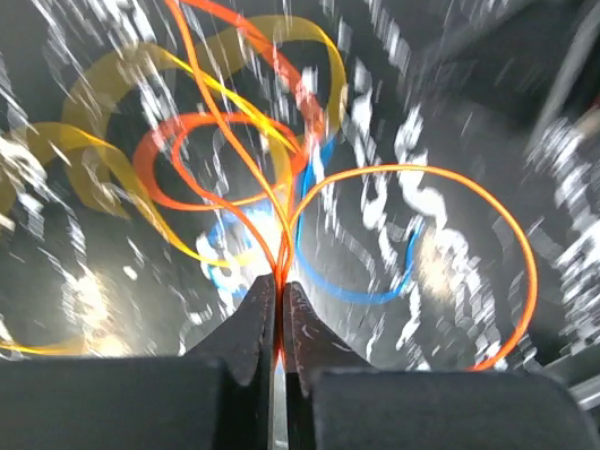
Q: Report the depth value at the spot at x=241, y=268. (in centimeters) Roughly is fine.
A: About 33 cm
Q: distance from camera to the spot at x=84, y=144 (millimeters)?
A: About 303 mm
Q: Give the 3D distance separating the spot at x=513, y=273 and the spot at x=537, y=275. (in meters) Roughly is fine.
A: About 0.02 m
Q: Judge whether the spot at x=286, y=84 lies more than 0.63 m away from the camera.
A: No
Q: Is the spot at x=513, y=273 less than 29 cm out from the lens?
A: No
